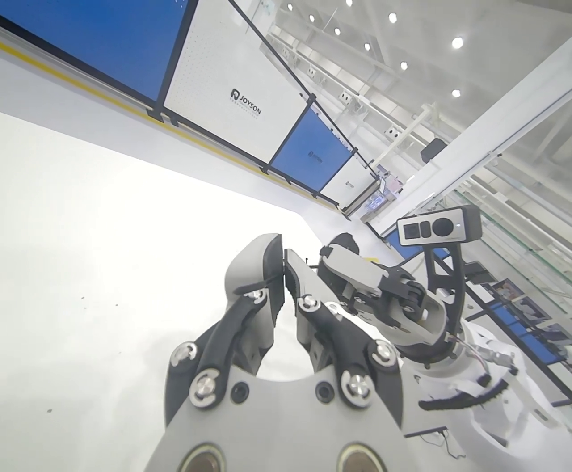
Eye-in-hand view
Input: How far away from the viewer does pixel (131, 348) sit?
1) 0.53 m 2) 0.20 m 3) 0.33 m 4) 0.12 m
Output: 2
Input: Give the depth of pixel (397, 121) relative to the camera.
1) 7.91 m 2) 4.03 m 3) 15.54 m
Output: 2
Input: How do pixel (453, 174) and pixel (130, 280) compare, which is closer to the camera?
1) pixel (130, 280) 2) pixel (453, 174)
Output: 1
